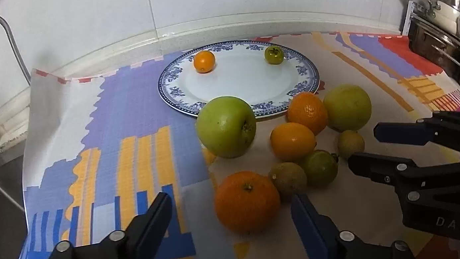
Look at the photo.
**Which direction, right or left, would a camera pan that heads away from the yellow-green fruit at 350,142?
[1] right
[2] left**
[2] left

**Cropping away the half of the image without the yellow-green fruit at 350,142, which half would be kept, left or right?
[1] left
[2] right**
[2] right

